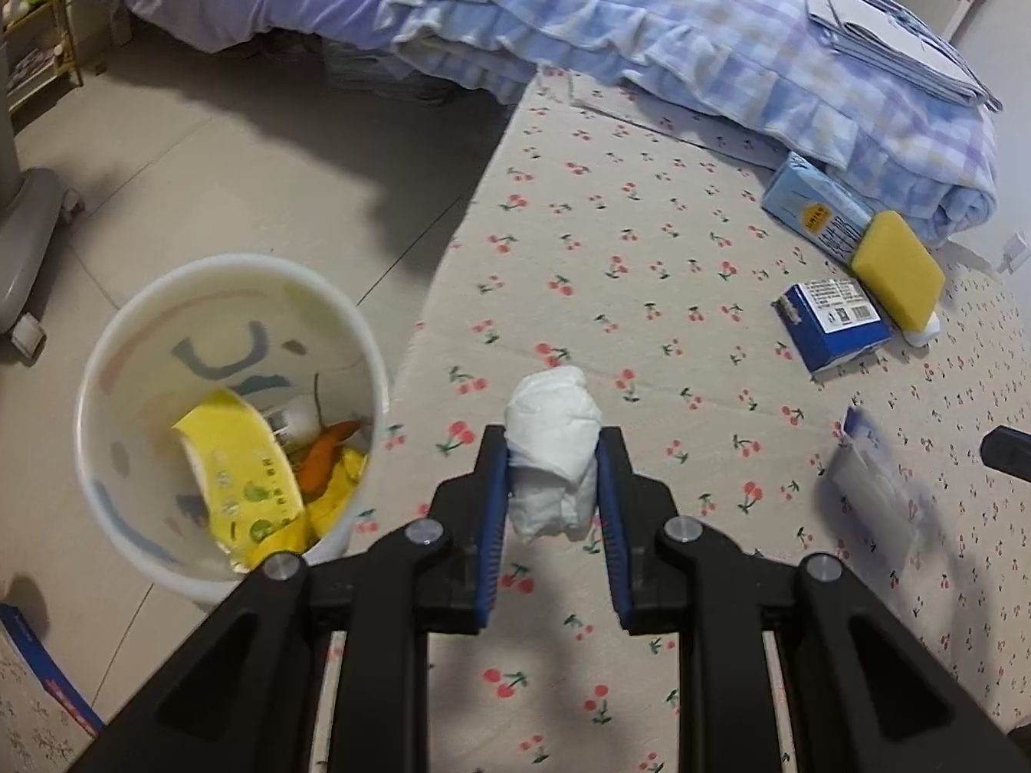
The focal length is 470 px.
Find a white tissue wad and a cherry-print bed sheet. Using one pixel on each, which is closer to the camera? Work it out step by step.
White tissue wad: at (553, 406), depth ≈ 11.6 cm
Cherry-print bed sheet: at (648, 272), depth ≈ 28.7 cm
Comparison: 11.6 < 28.7
Closer to the camera: white tissue wad
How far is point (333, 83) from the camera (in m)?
0.797
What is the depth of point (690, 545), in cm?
7.2
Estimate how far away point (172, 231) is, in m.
0.553
